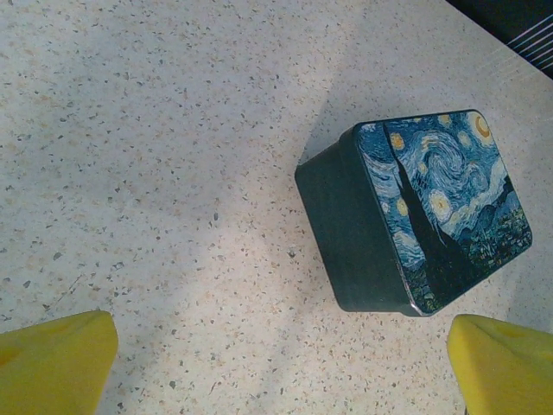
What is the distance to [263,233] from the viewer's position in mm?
248

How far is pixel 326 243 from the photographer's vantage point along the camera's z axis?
25.8 cm

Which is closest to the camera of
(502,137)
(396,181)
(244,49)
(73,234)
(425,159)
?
(73,234)

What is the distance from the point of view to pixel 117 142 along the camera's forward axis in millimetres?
214

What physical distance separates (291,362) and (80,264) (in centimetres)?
14.9

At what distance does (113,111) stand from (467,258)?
262 mm

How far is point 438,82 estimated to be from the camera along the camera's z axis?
426 mm

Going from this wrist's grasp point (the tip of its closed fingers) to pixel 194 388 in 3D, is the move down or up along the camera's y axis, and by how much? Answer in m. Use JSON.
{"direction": "down", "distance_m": 0.074}

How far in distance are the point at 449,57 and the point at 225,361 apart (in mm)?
477

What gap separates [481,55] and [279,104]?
1.347ft

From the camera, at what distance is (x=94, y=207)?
198 millimetres

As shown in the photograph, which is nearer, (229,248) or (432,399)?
(229,248)

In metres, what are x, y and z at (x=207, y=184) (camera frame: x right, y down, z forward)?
(-0.048, -0.016, 0.237)

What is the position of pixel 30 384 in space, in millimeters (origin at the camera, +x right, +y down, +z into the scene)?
(-47, 34, 63)

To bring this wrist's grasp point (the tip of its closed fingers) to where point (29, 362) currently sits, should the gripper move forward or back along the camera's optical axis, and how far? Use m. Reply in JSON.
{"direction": "back", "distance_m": 0.029}

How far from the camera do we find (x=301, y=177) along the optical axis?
266mm

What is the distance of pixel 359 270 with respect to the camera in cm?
23.1

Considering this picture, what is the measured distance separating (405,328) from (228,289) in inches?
6.57

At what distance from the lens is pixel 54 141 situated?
197 mm

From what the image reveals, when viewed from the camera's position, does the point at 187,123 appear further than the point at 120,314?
Yes

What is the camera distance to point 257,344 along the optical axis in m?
0.224

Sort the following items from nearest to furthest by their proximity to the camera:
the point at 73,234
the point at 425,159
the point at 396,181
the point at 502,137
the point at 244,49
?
the point at 73,234 → the point at 396,181 → the point at 425,159 → the point at 244,49 → the point at 502,137

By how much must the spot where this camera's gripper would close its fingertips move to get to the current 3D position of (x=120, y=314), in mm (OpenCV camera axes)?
(-90, 27, 97)

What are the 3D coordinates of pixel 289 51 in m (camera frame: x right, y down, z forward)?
(0.012, -0.144, 0.311)

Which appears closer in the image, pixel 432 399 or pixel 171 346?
pixel 171 346

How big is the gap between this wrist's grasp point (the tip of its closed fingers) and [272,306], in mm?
148

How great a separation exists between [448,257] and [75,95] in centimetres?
26.4
